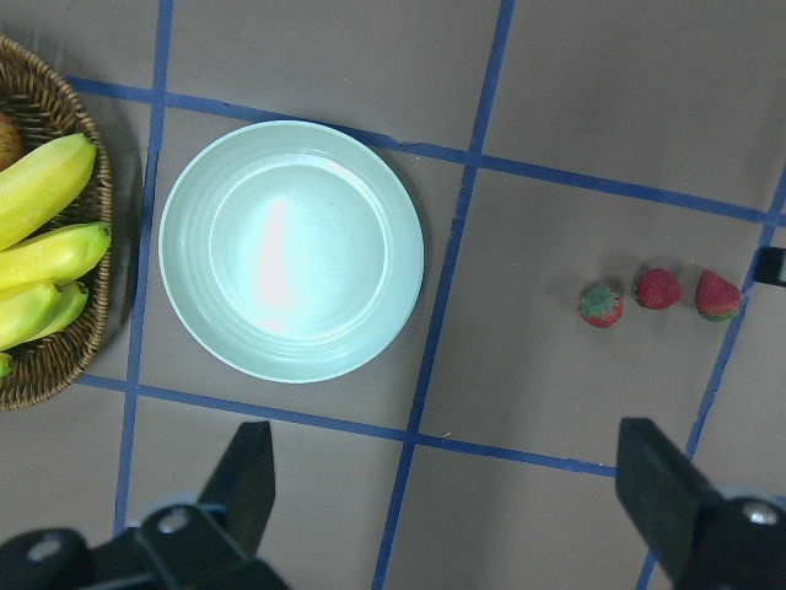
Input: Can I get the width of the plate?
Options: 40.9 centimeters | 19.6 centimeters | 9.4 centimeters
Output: 19.6 centimeters
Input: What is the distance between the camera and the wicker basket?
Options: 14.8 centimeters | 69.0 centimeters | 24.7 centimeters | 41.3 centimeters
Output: 41.3 centimeters
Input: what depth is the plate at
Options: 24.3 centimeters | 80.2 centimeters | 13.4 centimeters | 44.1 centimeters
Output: 44.1 centimeters
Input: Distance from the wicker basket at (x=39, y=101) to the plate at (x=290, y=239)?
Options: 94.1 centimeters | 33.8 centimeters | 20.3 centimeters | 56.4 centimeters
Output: 20.3 centimeters
